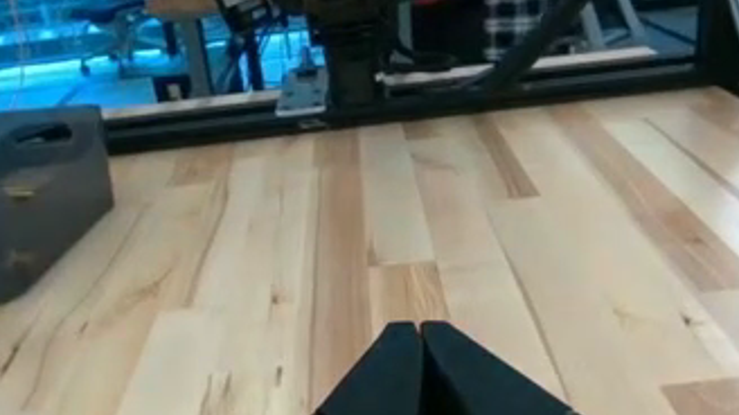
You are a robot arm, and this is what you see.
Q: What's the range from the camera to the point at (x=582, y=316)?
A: 15.6 inches
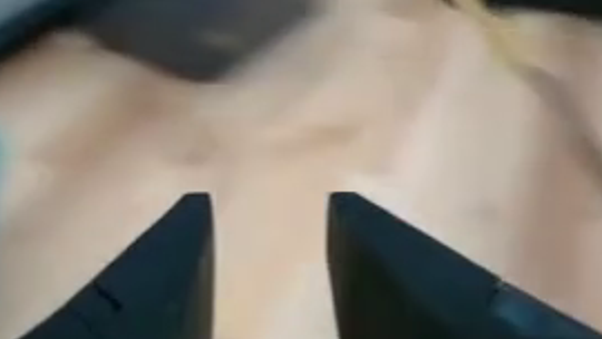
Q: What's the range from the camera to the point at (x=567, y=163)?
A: 18.0 inches
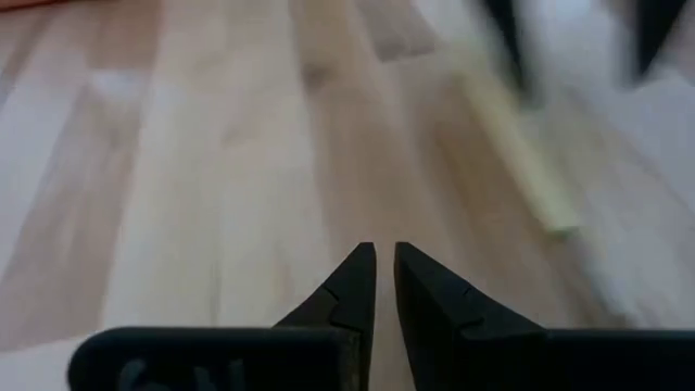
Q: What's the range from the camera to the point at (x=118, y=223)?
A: 6.0 inches
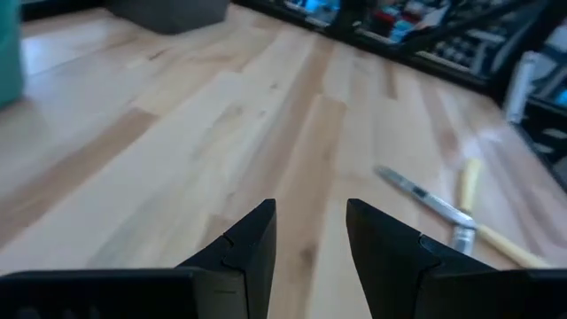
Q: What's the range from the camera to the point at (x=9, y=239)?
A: 6.4 inches
